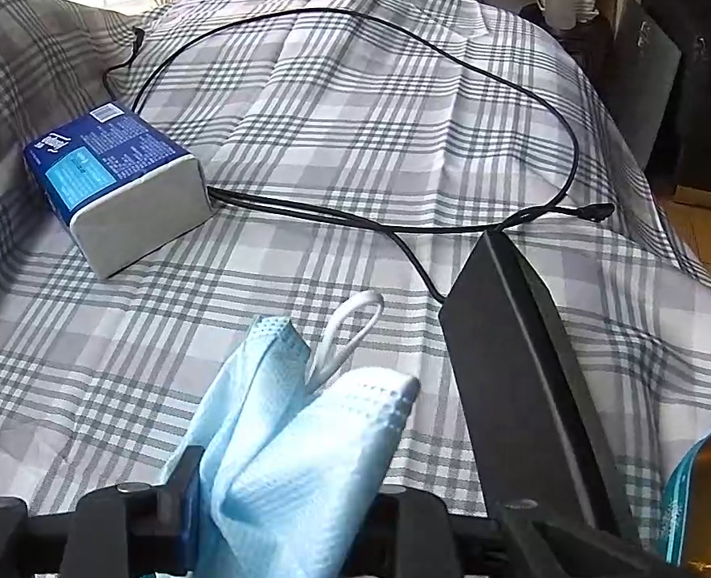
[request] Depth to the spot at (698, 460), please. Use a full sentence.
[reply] The estimated depth of the spot at (698, 460) from the camera is 0.257m.
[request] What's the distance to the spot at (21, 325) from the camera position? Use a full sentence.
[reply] The z-distance from the camera to the spot at (21, 325) is 0.369m.
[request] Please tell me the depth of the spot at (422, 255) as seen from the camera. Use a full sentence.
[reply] Measured from the camera, the spot at (422, 255) is 0.377m away.
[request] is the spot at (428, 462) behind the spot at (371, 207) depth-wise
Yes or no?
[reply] no
